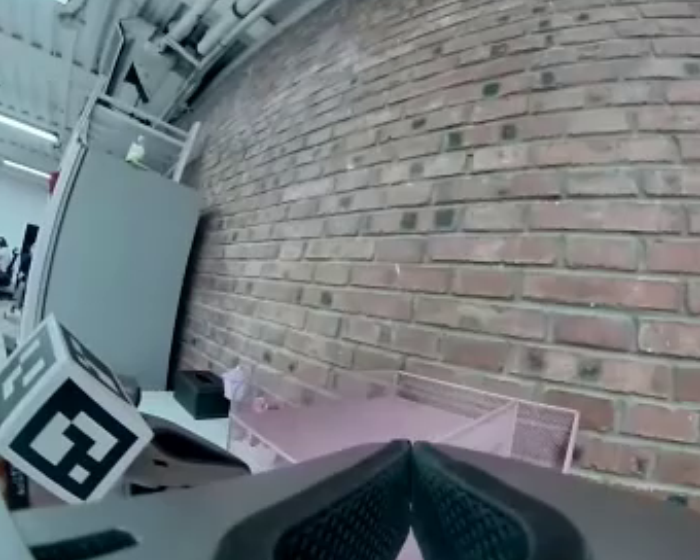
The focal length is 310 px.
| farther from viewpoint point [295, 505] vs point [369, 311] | point [369, 311] |
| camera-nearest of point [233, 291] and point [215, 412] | point [215, 412] |
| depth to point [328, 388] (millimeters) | 674 |
